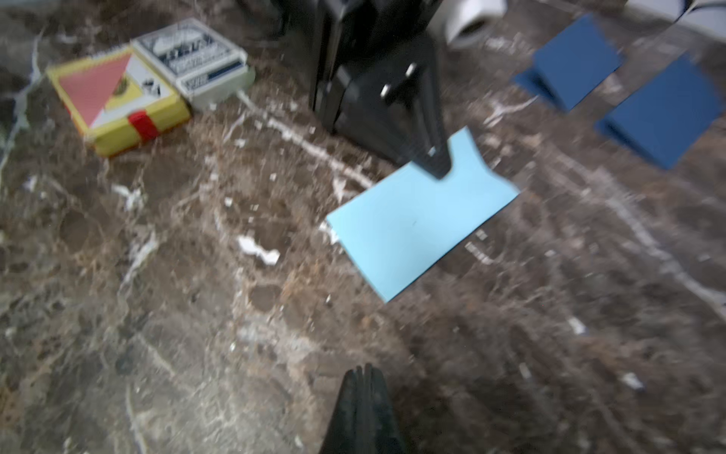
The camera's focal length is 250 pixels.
the light blue paper distance from viewpoint (mm):
163
width (the light blue paper) (mm):
59
